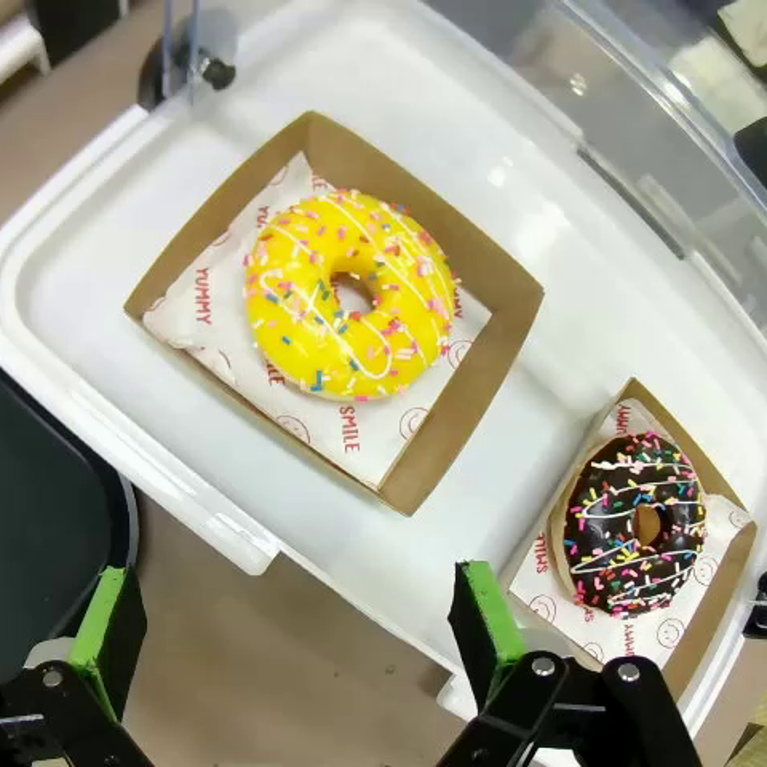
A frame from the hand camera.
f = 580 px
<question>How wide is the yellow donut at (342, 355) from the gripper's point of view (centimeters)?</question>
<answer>approximately 9.0 centimeters</answer>
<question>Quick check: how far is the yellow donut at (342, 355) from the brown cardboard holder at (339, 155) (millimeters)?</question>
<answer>approximately 104 millimeters</answer>
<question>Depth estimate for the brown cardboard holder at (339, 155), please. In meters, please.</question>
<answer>approximately 0.260 meters</answer>
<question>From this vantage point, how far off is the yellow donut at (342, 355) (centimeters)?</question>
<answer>approximately 22.7 centimeters</answer>
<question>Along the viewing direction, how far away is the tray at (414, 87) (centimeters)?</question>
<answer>approximately 30.3 centimeters</answer>
